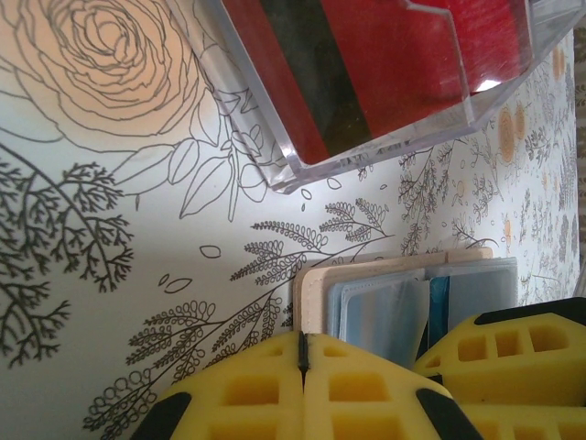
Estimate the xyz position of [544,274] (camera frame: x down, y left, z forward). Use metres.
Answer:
(0.053, -0.245, 0.349)

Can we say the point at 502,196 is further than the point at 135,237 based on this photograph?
Yes

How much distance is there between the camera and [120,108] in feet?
0.22

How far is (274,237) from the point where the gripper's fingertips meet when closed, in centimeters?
3.1

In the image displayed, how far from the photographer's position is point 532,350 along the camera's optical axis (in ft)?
0.38

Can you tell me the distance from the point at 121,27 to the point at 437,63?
0.201 feet

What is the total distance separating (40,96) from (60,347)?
0.138 feet

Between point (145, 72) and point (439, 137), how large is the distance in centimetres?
6.2

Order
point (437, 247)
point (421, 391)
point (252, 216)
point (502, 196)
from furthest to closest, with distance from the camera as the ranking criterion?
point (502, 196)
point (437, 247)
point (252, 216)
point (421, 391)

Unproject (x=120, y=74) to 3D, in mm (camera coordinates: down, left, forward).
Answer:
(-27, 33, 66)

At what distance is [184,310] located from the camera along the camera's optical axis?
76mm

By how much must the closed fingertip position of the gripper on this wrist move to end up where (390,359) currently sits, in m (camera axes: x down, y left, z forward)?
(0.017, -0.033, 0.038)

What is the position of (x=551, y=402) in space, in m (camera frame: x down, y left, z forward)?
(0.058, -0.081, 0.112)

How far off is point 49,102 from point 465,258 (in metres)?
0.20

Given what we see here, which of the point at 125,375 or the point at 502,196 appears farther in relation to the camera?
the point at 502,196

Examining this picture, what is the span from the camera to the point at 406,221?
0.14 m

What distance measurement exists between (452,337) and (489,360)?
0.02 m

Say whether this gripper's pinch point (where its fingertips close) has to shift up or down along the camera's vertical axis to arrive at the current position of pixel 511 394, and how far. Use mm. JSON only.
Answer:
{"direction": "down", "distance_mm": 23}

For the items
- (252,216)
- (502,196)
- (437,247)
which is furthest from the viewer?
(502,196)

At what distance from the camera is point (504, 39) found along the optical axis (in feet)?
0.24

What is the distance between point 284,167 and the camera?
95 millimetres

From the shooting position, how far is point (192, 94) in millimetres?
77

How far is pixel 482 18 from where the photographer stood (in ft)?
0.23

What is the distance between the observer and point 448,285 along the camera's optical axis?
160 millimetres

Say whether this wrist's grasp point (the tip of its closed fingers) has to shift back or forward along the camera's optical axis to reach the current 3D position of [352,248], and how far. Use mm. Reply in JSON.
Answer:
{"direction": "forward", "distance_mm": 26}
